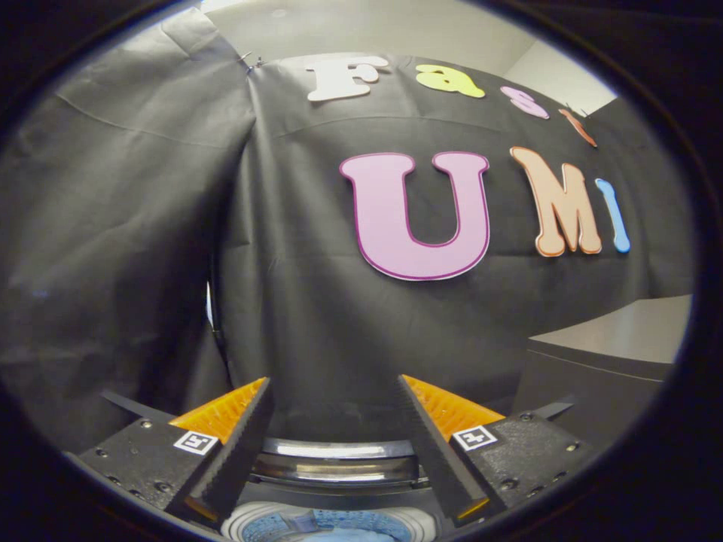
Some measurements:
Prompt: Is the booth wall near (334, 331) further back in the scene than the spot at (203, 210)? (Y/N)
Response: Y

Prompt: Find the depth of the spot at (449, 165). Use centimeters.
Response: 44.1 cm

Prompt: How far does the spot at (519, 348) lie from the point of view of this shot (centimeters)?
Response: 42.5 cm

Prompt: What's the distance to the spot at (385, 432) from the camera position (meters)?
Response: 0.425 m

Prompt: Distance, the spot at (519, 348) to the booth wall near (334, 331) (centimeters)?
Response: 39.8 cm

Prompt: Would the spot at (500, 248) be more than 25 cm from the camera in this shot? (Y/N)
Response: Y

